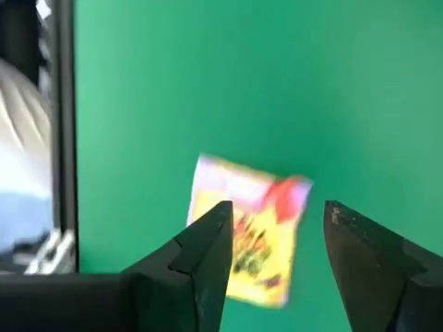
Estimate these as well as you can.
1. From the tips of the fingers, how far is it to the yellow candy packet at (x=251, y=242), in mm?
83 mm
